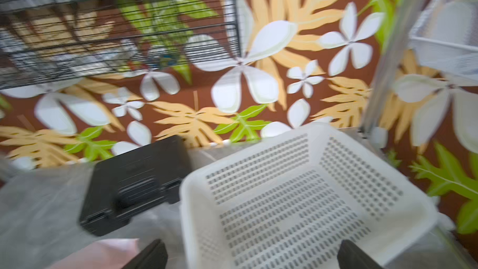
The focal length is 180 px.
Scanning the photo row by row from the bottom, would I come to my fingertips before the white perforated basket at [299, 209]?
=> yes
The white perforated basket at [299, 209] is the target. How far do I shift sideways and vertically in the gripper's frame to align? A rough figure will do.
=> 0.10m to the right and 0.19m down
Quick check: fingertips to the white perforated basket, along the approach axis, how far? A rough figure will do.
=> approx. 0.22m
